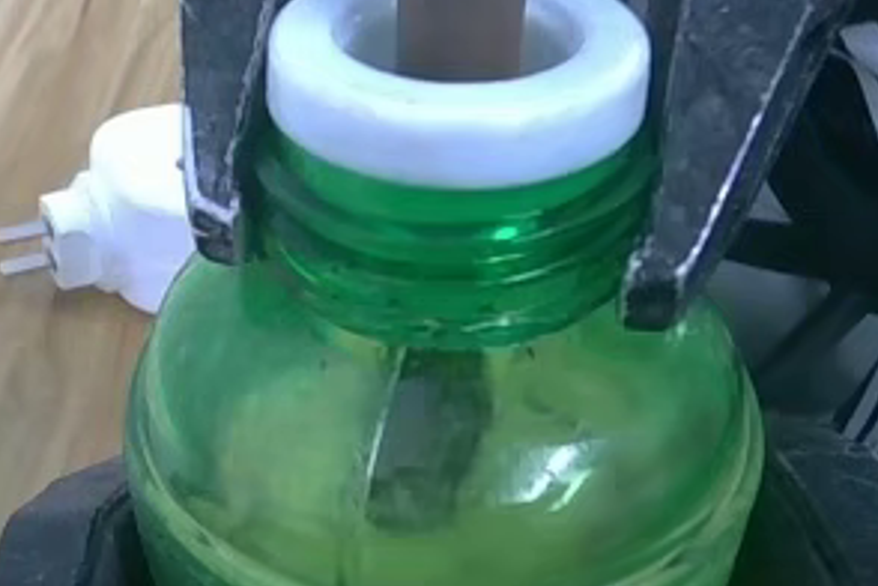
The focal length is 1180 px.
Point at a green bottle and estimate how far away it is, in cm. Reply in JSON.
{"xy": [443, 506], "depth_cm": 6.6}
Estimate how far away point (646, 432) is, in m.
0.07
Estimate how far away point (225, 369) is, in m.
0.07
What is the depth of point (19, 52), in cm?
44.5
